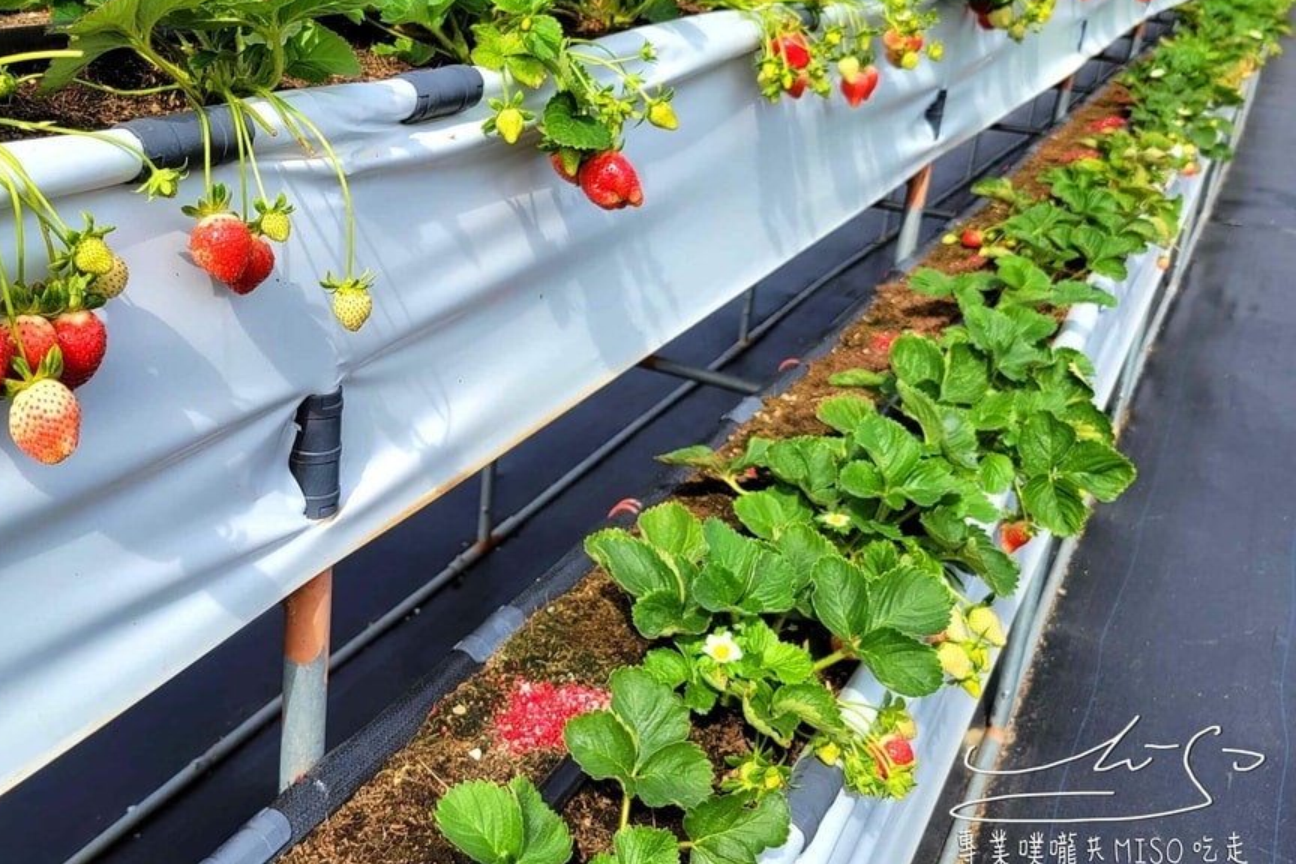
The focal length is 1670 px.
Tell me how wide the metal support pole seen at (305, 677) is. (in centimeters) 2.7 centimeters.
